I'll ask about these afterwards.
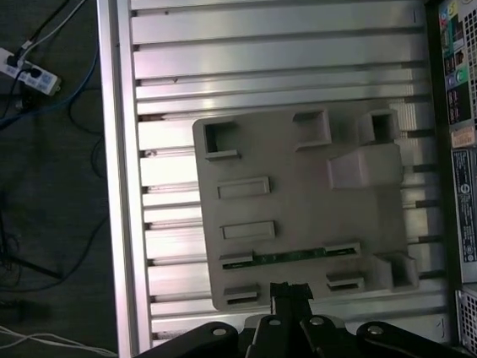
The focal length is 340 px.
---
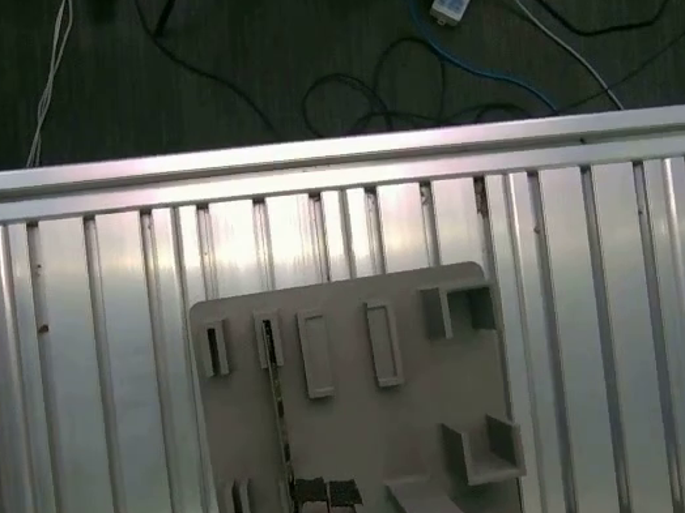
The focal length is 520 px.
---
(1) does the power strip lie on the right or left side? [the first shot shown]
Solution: left
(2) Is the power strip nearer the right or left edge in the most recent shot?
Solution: right
